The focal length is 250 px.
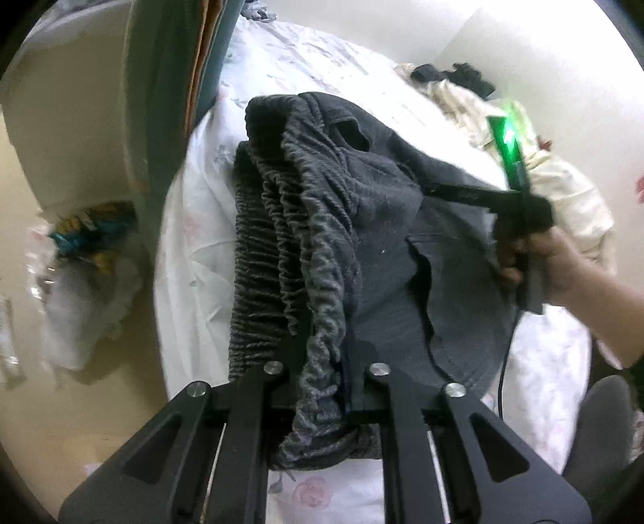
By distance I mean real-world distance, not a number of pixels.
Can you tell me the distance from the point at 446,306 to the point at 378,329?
0.074m

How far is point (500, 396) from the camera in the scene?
6.58 inches

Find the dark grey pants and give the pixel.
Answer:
(382, 210)

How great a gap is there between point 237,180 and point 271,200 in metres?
0.031

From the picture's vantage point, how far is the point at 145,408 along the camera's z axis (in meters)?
0.339

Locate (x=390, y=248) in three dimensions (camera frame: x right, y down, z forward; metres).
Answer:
(0.048, -0.007, 0.171)

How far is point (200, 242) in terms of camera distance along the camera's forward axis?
11.4cm

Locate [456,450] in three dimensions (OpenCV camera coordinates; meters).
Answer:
(0.035, 0.050, 0.043)

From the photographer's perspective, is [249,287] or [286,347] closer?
[286,347]

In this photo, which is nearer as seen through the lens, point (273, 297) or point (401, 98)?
point (273, 297)

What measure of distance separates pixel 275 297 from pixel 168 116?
0.160 m

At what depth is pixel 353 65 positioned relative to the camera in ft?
1.837

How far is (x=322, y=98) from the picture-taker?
13.1 centimetres

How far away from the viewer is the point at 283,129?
128 millimetres

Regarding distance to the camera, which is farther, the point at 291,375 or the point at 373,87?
the point at 373,87

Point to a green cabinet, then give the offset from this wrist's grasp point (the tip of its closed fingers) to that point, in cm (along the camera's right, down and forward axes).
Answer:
(169, 81), offset (-10.7, -15.9, -1.6)

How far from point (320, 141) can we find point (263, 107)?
43mm

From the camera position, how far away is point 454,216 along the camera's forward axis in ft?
0.802

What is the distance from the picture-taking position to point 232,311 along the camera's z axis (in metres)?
0.108

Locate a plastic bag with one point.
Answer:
(81, 250)

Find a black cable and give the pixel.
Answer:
(504, 362)

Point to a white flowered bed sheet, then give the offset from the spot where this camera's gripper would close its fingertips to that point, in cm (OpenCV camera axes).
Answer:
(281, 53), offset (-7.4, -40.9, 20.1)
